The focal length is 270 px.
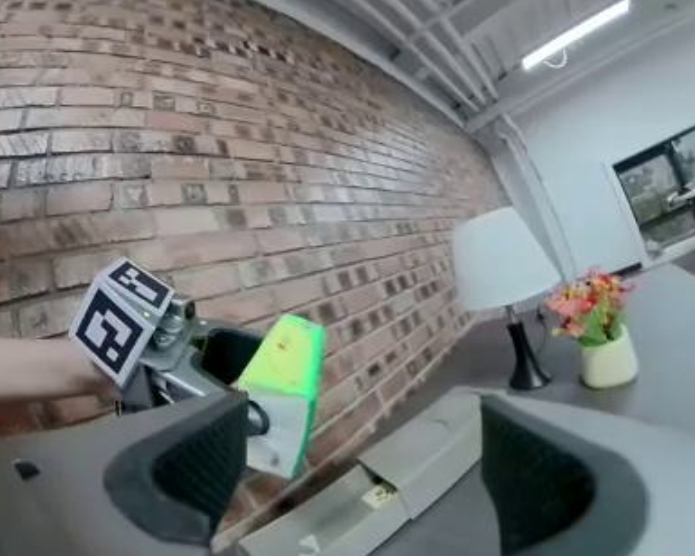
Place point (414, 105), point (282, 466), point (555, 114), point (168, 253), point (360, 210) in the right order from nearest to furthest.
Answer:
point (282, 466) < point (168, 253) < point (360, 210) < point (414, 105) < point (555, 114)

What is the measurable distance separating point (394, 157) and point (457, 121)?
2.165 m

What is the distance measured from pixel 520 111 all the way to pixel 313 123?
10.421ft

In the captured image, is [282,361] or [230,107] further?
[230,107]

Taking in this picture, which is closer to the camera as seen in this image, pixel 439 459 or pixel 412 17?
pixel 439 459

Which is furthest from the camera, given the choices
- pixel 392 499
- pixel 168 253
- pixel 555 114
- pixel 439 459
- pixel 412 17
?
pixel 555 114

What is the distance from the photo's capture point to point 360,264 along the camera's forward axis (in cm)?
74.9

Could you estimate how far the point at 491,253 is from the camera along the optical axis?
451 mm

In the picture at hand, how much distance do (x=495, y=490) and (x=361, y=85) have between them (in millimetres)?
1545

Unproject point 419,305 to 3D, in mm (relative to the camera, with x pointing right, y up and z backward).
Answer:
(242, -95, -890)

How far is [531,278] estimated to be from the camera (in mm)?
419

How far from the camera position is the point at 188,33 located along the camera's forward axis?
55.8 centimetres

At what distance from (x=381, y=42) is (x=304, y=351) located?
2.600 m

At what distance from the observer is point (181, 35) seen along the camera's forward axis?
53.8 cm

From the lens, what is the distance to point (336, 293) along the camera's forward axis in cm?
65.9

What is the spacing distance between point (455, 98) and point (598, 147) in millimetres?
1829

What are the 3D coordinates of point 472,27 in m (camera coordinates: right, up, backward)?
(0.989, 2.000, -1.556)

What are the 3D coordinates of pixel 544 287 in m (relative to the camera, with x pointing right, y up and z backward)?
(0.344, -0.020, -0.412)

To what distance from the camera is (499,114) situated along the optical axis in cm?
254.4

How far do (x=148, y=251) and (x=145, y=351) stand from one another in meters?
0.286

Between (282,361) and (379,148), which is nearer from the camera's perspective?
(282,361)

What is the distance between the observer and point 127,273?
0.670ft

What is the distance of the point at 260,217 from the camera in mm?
573
